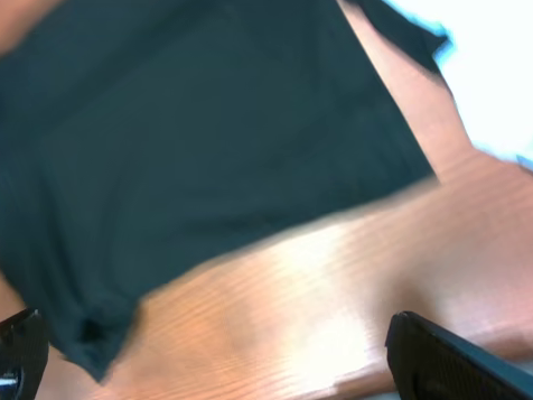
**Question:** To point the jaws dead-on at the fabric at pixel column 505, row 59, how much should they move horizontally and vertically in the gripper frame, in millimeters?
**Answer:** 257 millimeters right and 49 millimeters up

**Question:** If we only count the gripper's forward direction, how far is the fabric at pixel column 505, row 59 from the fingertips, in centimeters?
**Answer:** Approx. 27.5 centimeters

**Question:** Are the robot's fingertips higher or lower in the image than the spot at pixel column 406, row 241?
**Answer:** Lower

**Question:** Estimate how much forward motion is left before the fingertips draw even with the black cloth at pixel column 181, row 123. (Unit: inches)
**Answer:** Approx. 15.2 inches

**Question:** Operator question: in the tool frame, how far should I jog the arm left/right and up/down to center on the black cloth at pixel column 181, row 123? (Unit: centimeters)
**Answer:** 4.8 centimeters left and 3.6 centimeters down

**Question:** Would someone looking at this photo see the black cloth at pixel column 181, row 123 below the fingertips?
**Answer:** No

